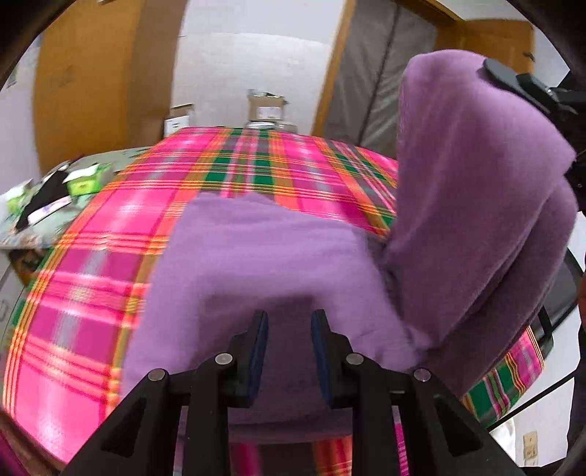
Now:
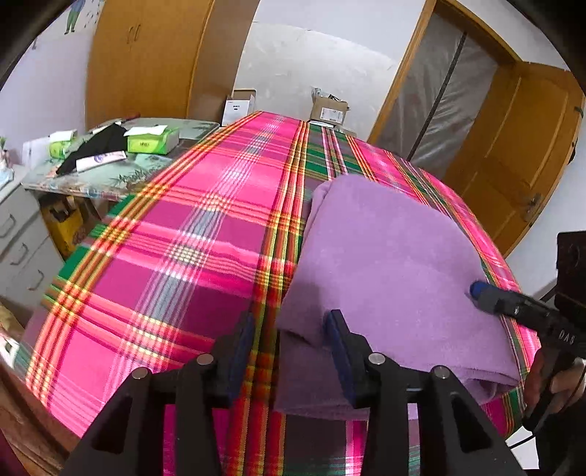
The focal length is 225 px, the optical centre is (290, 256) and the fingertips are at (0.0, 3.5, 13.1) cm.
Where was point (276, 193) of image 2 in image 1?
[159, 217]
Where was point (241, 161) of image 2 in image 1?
[140, 191]
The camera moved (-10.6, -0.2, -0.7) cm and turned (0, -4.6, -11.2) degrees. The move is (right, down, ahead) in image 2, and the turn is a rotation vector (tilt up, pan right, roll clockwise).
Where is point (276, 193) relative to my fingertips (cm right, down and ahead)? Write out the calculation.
In image 1: (159, 217)
Lens distortion: too large to triangulate
Depth: about 24.8 cm
Right of the camera: about -1.6 cm
Down from the camera: about -7.1 cm
Offset = (right, down, depth) - fingertips = (-1.6, -7.1, 24.8) - (0.0, 3.5, 13.1) = (-1.6, -10.6, 11.7) cm
Would closing now pinch that exact spot? no
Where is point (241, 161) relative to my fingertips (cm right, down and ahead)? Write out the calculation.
In image 1: (140, 191)
Lens distortion: too large to triangulate
Depth: about 28.5 cm
Right of the camera: about -6.8 cm
Down from the camera: about -13.1 cm
Offset = (right, down, depth) - fingertips = (-6.8, -13.1, 28.5) - (0.0, 3.5, 13.1) = (-6.8, -16.6, 15.4) cm
Would closing now pinch that exact spot? no
